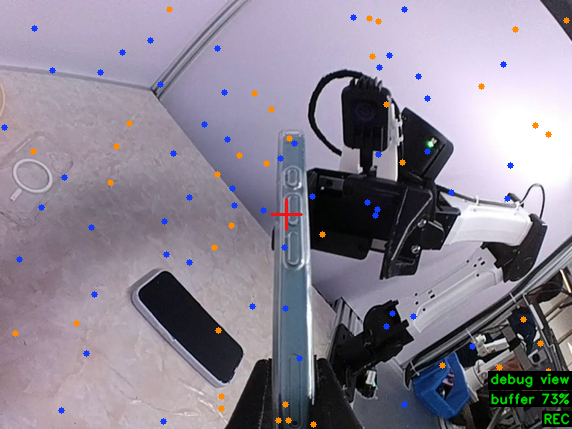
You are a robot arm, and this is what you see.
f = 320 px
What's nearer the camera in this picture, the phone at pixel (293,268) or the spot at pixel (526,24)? the phone at pixel (293,268)
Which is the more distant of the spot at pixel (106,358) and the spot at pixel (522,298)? the spot at pixel (522,298)
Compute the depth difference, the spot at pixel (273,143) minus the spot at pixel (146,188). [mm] 275 millimeters
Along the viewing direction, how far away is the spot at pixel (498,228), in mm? 374 millimeters
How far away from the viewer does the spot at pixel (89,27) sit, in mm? 429 millimeters
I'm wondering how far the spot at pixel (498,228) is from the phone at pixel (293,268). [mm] 412 millimeters
